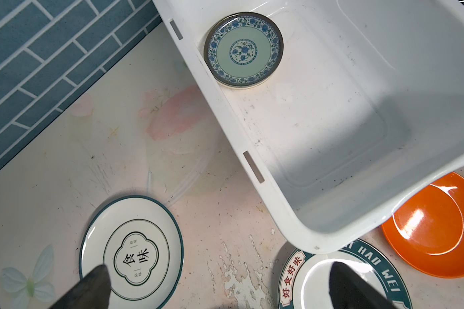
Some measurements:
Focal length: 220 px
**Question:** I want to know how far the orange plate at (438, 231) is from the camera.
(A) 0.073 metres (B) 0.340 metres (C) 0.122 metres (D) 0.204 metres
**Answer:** (B)

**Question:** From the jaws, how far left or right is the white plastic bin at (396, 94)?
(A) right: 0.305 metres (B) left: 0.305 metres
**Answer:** (A)

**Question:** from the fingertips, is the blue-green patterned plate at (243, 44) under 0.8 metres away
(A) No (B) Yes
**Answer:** (B)

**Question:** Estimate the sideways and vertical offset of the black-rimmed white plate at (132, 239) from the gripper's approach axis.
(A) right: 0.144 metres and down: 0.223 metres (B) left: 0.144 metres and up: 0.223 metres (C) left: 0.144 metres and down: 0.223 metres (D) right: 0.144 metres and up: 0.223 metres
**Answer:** (C)

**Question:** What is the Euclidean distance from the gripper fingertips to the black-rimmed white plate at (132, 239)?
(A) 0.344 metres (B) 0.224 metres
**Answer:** (A)

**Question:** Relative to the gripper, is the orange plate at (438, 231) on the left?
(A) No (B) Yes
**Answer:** (A)

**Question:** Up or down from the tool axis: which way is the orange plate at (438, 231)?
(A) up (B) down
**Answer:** (B)

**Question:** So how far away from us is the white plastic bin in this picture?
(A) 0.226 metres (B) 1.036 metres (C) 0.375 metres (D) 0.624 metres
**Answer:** (C)

